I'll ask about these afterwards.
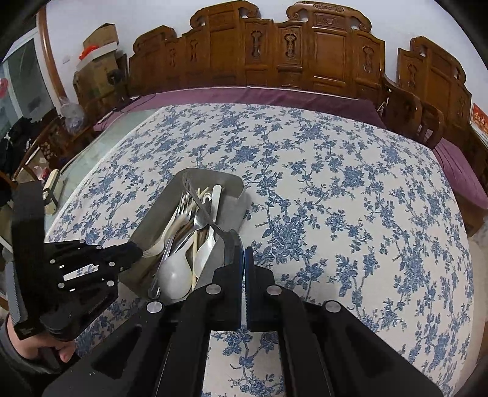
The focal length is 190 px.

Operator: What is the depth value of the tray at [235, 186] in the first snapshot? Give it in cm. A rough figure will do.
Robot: 29 cm
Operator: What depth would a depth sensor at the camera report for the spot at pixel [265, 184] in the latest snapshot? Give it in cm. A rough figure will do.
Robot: 33 cm
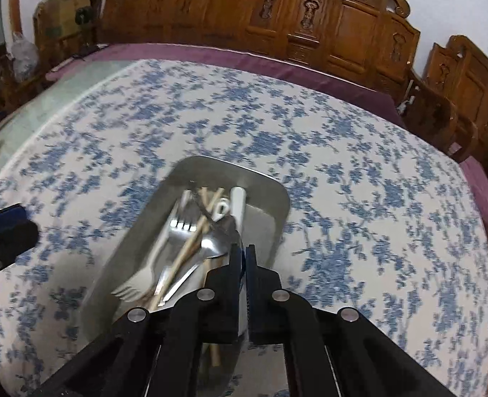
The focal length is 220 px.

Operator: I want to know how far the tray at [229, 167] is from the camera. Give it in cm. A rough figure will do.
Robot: 23 cm
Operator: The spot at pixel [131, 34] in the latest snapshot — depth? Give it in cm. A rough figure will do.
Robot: 106 cm
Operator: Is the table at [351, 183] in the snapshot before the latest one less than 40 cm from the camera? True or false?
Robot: True
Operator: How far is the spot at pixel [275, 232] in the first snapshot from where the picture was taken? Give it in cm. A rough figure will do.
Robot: 27 cm
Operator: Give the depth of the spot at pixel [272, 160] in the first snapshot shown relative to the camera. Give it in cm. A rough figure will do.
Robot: 37 cm
